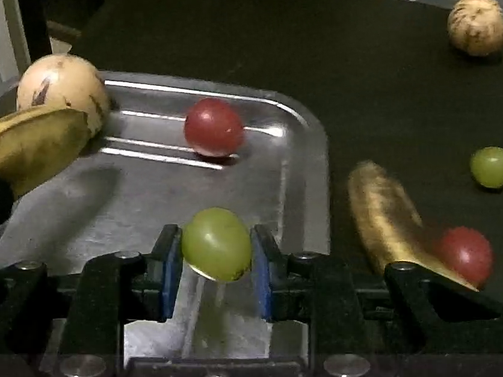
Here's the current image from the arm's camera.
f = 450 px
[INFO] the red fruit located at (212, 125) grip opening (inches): 1.2
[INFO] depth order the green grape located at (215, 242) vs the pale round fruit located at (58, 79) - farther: pale round fruit
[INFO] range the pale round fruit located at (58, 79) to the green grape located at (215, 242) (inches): 5.2
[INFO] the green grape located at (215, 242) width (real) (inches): 0.9
